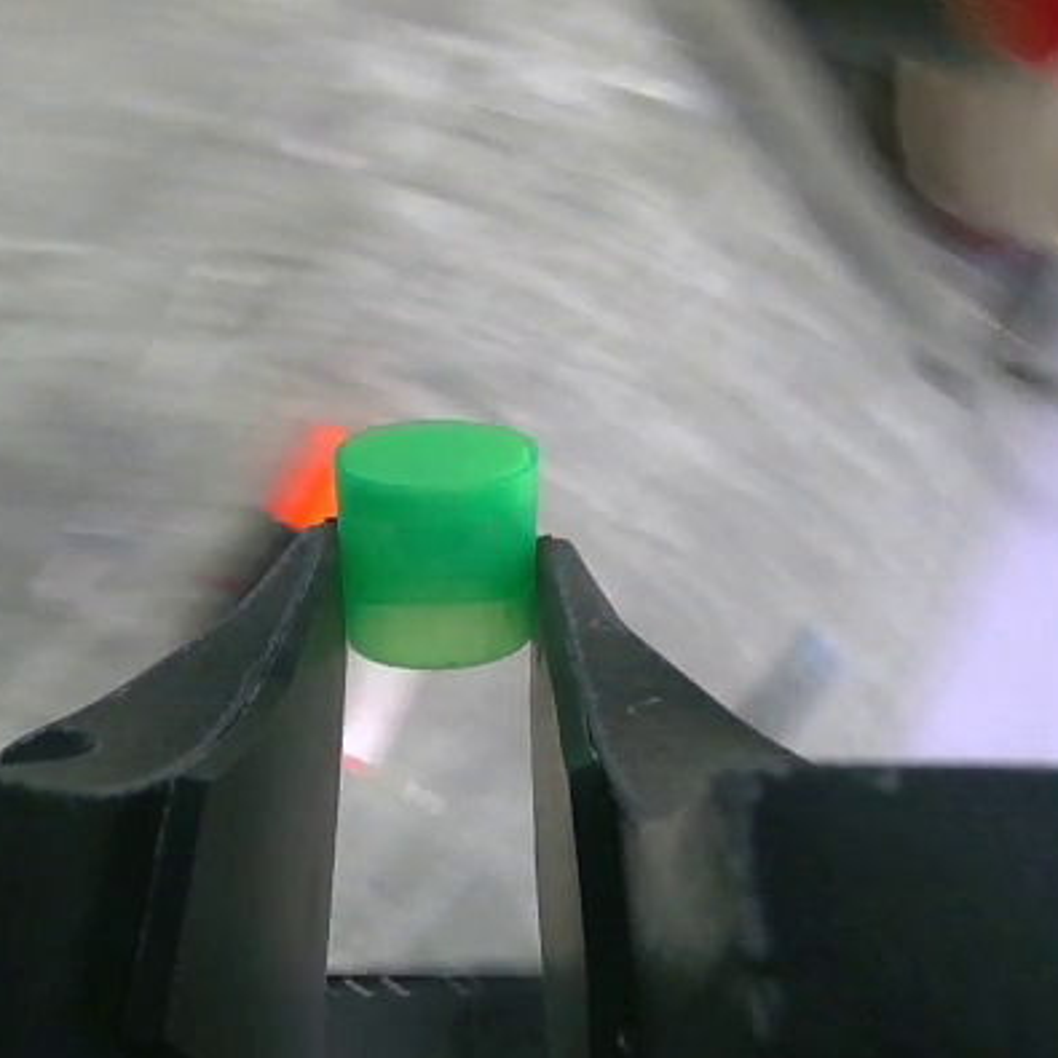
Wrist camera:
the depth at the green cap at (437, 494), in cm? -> 12.7 centimeters
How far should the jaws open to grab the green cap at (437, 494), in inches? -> 1.0 inches
